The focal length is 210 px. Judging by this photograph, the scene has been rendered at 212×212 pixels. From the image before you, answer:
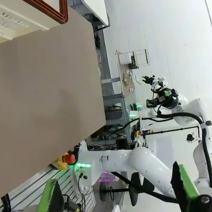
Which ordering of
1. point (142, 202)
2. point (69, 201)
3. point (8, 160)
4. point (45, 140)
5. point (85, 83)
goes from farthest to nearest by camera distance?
point (142, 202)
point (85, 83)
point (69, 201)
point (45, 140)
point (8, 160)

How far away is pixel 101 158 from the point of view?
1.078 m

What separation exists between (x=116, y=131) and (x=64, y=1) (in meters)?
2.405

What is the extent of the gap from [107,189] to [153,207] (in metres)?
1.006

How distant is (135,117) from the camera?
8.997 ft

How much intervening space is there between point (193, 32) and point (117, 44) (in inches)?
63.29

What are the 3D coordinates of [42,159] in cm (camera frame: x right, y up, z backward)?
(-20.8, -17.6, -65.0)

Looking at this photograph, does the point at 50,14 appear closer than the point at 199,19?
Yes

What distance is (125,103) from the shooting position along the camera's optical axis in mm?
2544

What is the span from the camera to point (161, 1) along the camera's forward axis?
12.512 ft

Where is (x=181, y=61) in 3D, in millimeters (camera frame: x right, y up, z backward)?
(1487, 869, -3875)

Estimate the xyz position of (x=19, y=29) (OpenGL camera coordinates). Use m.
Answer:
(-0.150, 0.133, -0.327)

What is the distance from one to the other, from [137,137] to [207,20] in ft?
9.117

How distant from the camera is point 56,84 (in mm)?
846

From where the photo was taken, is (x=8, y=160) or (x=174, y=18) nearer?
(x=8, y=160)

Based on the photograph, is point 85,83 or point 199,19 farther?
point 199,19

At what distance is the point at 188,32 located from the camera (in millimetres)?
3753

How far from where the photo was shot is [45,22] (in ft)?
1.036

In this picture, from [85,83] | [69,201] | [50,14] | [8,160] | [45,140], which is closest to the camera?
[50,14]

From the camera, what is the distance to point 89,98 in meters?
1.179

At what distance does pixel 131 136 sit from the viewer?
2517 mm

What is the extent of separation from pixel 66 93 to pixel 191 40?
11.796ft

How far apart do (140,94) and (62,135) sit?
10.790 feet
